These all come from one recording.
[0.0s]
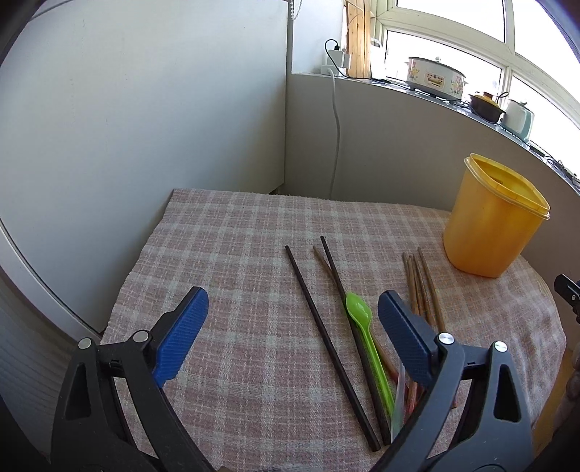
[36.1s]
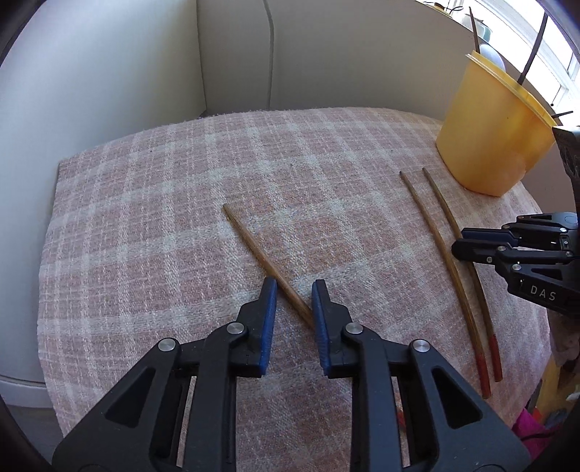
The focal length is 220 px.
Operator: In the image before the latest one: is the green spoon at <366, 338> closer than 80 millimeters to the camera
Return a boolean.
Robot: false
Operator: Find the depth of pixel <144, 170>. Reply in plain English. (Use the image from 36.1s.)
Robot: Looks like 157 millimeters.
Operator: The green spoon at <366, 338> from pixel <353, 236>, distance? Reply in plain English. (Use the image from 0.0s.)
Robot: Estimated: 148 millimeters.
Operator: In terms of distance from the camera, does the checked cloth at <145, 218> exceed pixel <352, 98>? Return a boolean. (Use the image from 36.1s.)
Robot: false
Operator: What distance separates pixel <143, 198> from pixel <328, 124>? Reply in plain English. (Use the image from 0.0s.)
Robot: It's about 411 millimeters.
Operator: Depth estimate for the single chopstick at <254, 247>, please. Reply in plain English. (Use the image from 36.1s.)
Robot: Around 134 millimeters.
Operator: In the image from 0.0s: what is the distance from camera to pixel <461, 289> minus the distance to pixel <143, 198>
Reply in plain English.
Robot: Close to -73 millimeters.
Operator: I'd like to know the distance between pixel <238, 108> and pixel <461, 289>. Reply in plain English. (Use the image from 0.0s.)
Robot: That's roughly 487 millimeters.
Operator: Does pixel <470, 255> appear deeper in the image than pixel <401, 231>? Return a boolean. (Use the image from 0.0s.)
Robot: false
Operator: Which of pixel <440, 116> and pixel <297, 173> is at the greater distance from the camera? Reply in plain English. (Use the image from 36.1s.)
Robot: Pixel <440, 116> is the farther one.
